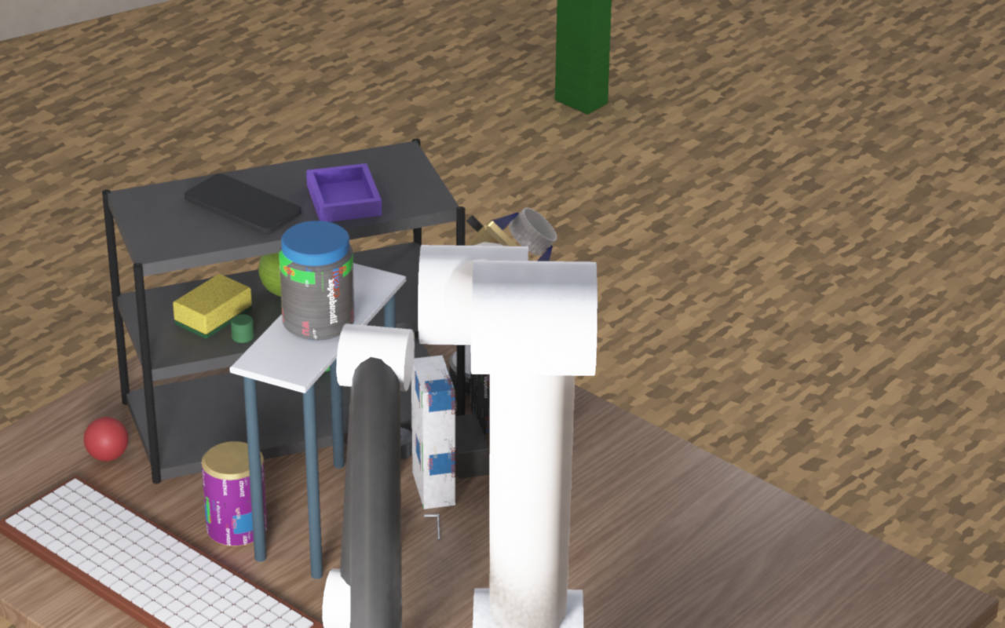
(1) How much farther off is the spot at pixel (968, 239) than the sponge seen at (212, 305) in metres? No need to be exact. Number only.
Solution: 1.9
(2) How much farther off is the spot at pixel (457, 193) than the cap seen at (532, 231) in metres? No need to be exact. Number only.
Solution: 2.2
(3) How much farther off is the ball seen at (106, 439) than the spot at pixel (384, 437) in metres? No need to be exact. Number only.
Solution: 0.6
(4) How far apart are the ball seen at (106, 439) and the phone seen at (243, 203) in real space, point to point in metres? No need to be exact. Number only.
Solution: 0.4
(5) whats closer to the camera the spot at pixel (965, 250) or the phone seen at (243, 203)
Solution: phone seen at (243, 203)
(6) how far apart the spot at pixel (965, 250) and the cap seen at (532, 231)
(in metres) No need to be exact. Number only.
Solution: 2.2
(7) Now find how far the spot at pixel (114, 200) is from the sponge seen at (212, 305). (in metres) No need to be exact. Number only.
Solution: 0.2
